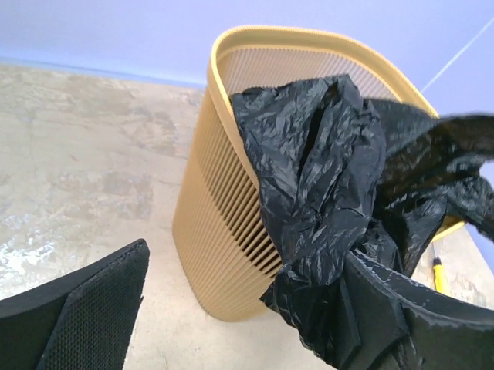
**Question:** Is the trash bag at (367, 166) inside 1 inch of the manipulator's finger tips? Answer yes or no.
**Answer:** No.

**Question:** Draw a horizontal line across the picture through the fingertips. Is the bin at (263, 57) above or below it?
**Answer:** Above.

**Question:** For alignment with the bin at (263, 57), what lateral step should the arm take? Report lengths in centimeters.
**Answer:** 1.7 centimeters right.

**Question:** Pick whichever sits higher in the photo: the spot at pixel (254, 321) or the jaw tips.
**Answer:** The jaw tips.

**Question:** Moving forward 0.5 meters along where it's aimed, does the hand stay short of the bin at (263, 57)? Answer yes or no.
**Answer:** No.

